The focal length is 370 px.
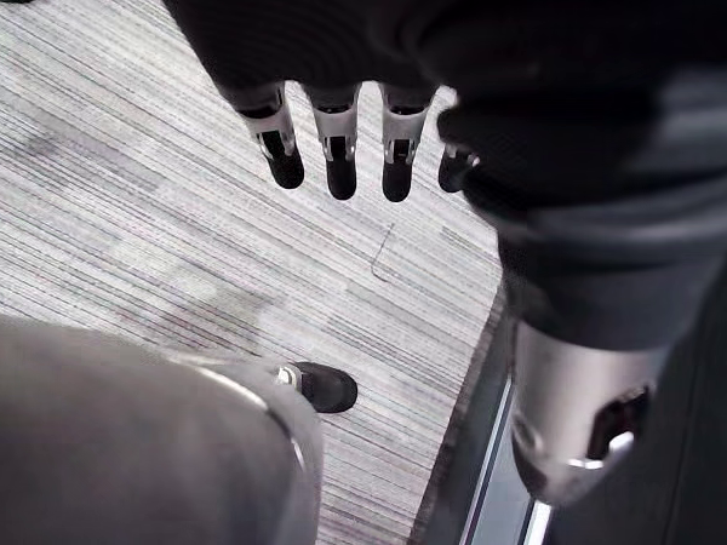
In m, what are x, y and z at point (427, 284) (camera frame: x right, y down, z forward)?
(0.112, 0.020, 0.637)

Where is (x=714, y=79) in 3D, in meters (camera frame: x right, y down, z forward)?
(0.042, -0.023, 0.042)

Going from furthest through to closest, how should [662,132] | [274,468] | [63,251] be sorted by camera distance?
[63,251] → [274,468] → [662,132]

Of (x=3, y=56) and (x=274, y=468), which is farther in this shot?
(x=3, y=56)

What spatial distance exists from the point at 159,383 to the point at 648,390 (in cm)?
13.8

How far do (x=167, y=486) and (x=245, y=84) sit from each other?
0.107m

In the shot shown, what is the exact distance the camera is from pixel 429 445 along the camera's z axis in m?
0.569

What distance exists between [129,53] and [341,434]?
0.655m

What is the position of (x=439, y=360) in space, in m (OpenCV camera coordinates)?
(0.128, 0.148, 0.609)

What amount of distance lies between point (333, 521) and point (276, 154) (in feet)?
1.739

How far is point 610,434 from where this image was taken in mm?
80

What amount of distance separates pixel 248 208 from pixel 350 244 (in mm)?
168

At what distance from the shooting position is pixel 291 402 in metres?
0.230

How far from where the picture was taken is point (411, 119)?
138mm

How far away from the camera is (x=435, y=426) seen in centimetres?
57.9

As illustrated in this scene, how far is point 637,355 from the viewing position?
0.068 meters

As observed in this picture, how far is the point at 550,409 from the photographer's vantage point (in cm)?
8.2

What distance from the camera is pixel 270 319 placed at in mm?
553

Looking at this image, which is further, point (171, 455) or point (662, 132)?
point (171, 455)

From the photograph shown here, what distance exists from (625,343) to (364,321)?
530 millimetres

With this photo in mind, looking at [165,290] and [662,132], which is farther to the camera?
[165,290]

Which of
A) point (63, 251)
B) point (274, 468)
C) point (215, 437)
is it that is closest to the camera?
point (215, 437)

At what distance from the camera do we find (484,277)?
672mm
